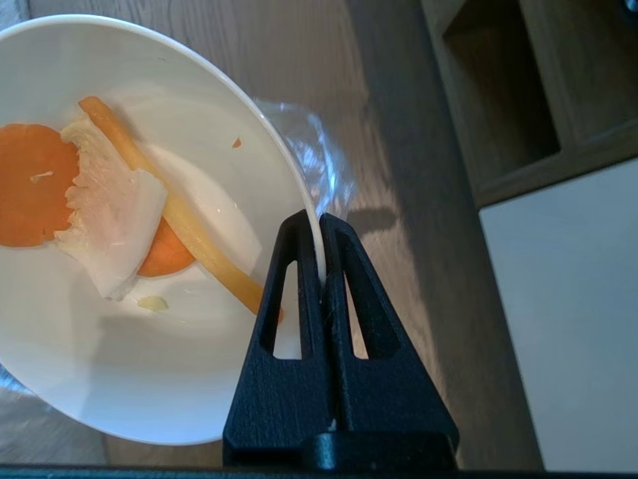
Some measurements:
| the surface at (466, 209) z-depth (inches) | 23.4 |
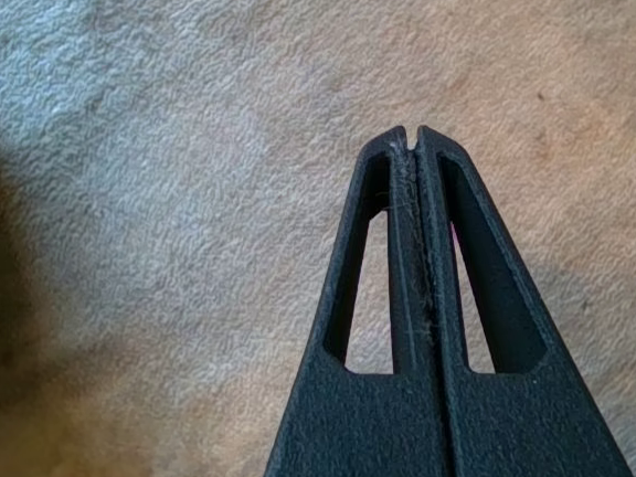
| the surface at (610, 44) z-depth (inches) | 25.2 |
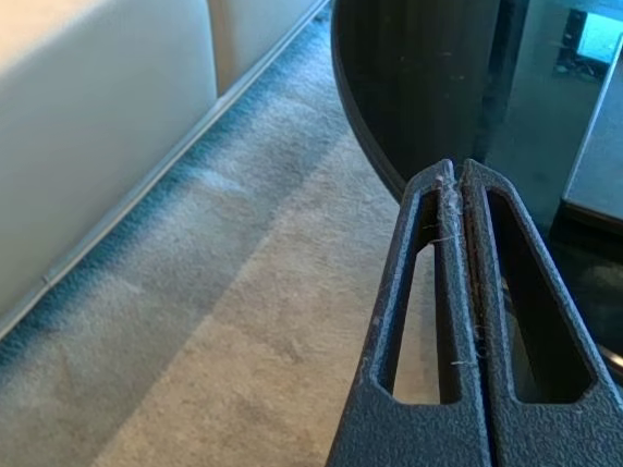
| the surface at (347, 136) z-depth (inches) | 48.1 |
